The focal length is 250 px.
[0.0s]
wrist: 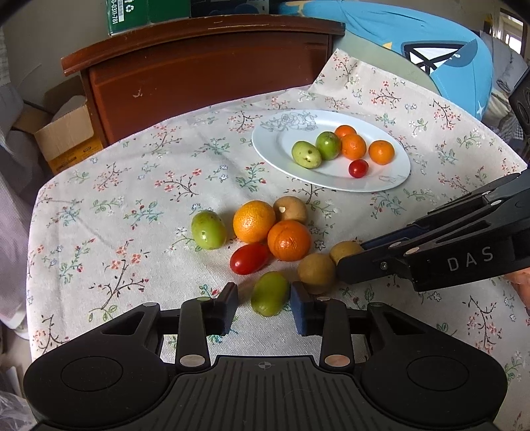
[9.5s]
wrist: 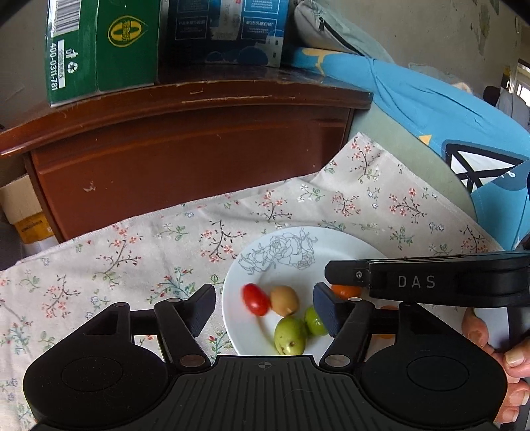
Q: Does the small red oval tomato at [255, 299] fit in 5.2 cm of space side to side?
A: Yes.
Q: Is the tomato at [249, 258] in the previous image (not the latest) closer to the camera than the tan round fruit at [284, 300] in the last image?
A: Yes.
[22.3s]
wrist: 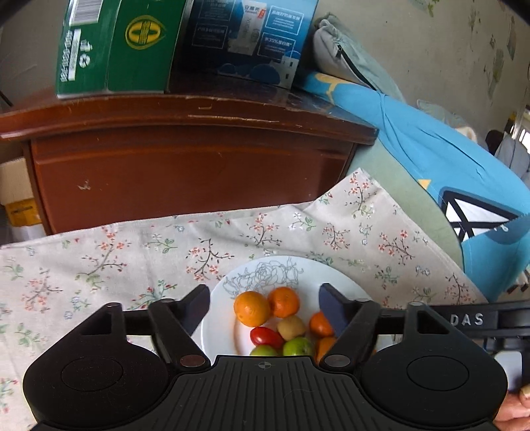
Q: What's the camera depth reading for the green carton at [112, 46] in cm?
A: ~13 cm.
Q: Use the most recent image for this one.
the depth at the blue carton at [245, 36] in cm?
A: ~36 cm.
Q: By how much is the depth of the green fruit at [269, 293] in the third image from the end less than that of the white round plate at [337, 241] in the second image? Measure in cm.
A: 14 cm.
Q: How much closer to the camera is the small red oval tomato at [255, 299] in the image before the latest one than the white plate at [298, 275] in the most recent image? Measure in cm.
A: 7 cm.
